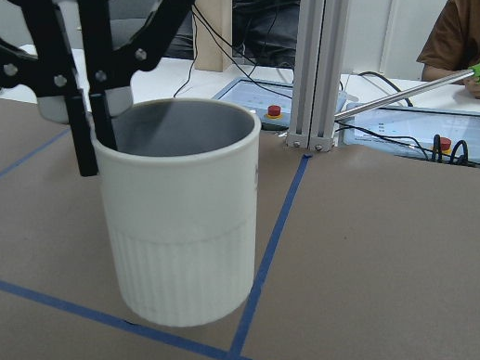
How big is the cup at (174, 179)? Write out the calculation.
Actual size ≈ 13.0 cm
Edges: (168, 325), (178, 98)
Size in pixels = sqrt((178 - 168)^2 + (325 - 98)^2) = 227 px
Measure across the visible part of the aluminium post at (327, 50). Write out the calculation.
Actual size ≈ 6.1 cm
Edges: (297, 47), (344, 53)
Size in pixels = sqrt((344 - 297)^2 + (53 - 47)^2) = 47 px
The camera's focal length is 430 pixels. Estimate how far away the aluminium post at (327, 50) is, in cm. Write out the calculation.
Distance from the camera = focal length * actual size / size in pixels = 430 * 6.1 / 47 = 55.8 cm
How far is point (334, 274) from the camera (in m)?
0.430
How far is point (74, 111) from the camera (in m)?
0.211
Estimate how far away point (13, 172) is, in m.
0.610
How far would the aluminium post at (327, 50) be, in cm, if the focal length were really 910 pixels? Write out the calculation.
Distance from the camera = focal length * actual size / size in pixels = 910 * 6.1 / 47 = 118.1 cm
